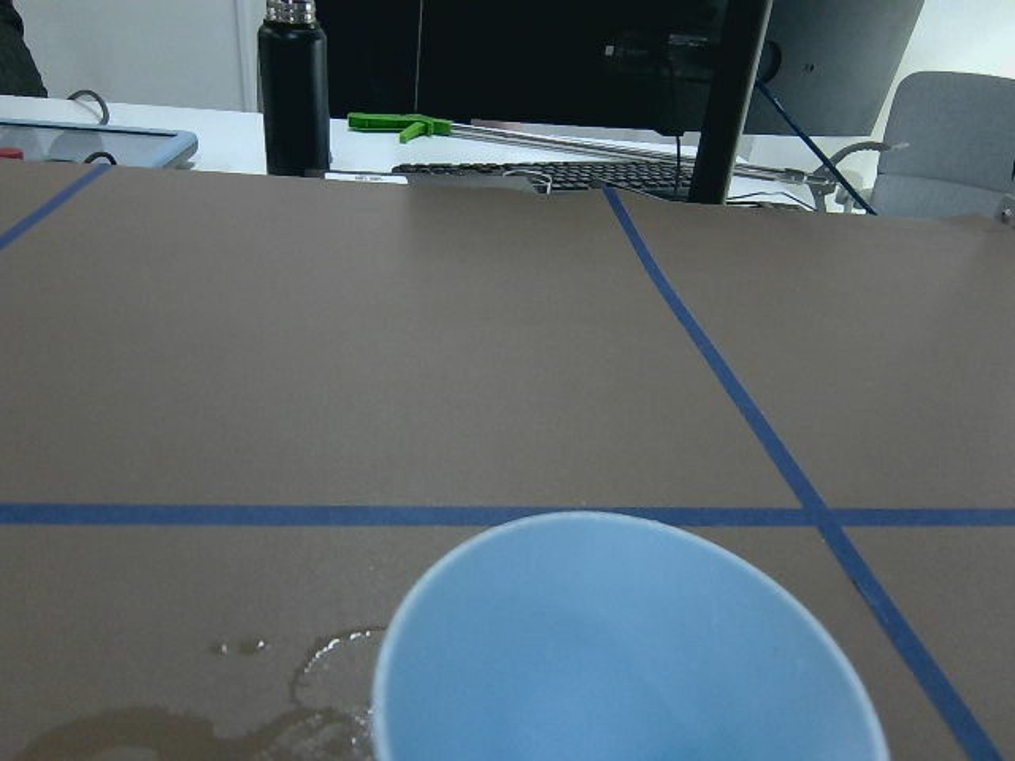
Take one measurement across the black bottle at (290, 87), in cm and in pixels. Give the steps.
True size ~ 6.5 cm
Endpoints: (261, 89), (325, 86)
Size in pixels = sqrt((325 - 261)**2 + (89 - 86)**2) = 64 px
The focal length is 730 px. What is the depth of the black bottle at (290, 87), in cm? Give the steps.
Depth = focal length * true size / size in pixels = 730 * 6.5 / 64 = 74.1 cm
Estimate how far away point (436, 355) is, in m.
0.363
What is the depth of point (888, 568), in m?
0.262
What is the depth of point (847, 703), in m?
0.121
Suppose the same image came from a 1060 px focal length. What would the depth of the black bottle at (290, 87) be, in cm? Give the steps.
Depth = focal length * true size / size in pixels = 1060 * 6.5 / 64 = 107.7 cm
